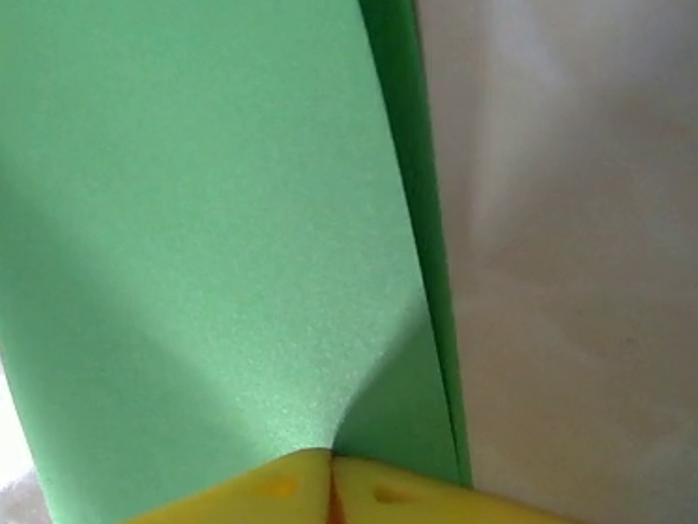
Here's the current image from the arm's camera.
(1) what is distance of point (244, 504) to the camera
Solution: 7.7cm.
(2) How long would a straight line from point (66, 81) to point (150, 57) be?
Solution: 1.9cm.
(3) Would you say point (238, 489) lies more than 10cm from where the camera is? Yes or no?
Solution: No.
